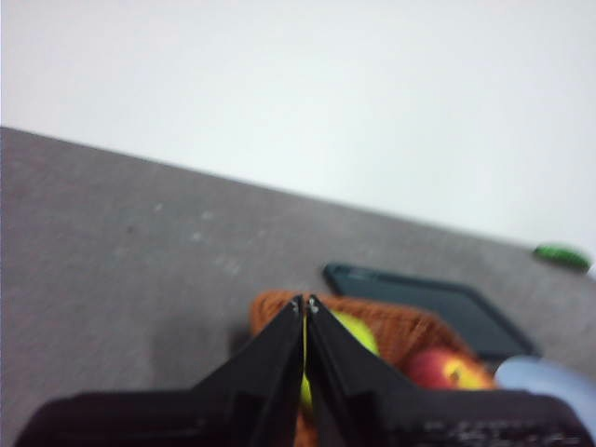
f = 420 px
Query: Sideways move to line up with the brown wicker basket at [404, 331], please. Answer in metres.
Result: Estimate: 0.093 metres to the right.
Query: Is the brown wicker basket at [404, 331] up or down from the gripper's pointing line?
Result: In the gripper frame, the vertical direction toward the brown wicker basket at [404, 331] is down.
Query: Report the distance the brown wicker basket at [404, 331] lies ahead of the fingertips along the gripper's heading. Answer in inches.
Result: The brown wicker basket at [404, 331] is 8.7 inches ahead.
